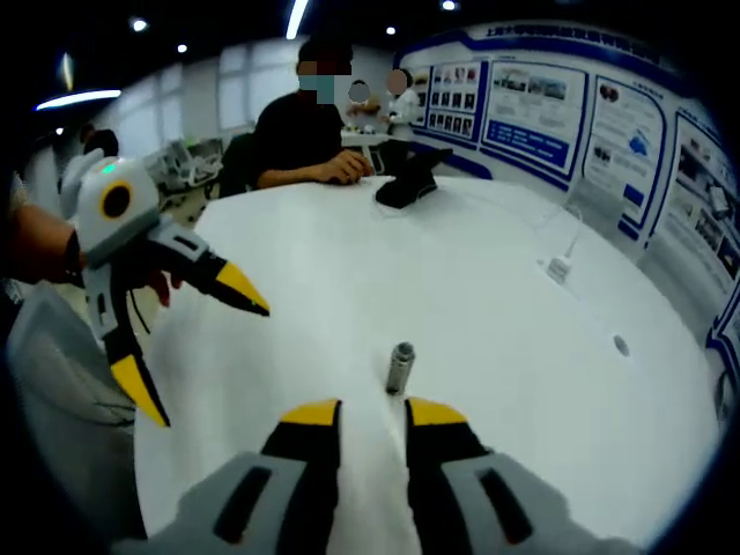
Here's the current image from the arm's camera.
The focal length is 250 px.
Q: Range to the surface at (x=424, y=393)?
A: roughly 18 centimetres
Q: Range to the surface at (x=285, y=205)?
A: roughly 47 centimetres
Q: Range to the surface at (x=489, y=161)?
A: roughly 219 centimetres
